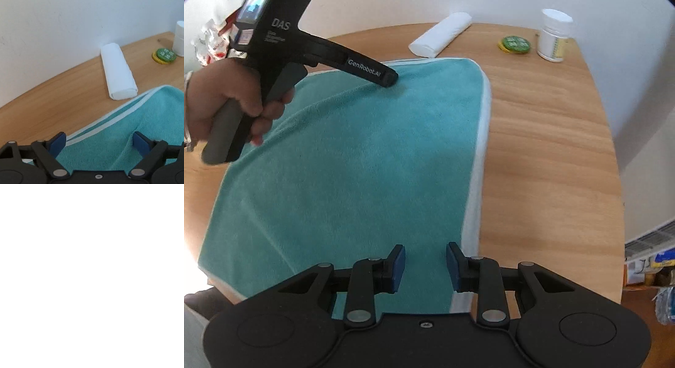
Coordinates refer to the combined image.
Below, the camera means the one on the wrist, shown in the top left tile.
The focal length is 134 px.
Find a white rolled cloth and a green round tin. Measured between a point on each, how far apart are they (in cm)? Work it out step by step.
White rolled cloth: at (119, 72), depth ≈ 21.2 cm
Green round tin: at (164, 56), depth ≈ 23.2 cm
Offset across the image ≈ 10.6 cm
Depth offset = 23.2 - 21.2 = 2.0 cm
Total distance = √(offset across the image² + depth offset²) = √(10.6² + 2.0²) = 10.8 cm
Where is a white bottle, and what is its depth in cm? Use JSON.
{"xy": [183, 38], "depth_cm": 21.6}
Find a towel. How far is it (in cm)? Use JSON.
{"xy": [162, 122], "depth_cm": 16.7}
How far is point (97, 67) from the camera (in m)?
0.249
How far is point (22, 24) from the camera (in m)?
0.154
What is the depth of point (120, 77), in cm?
20.6
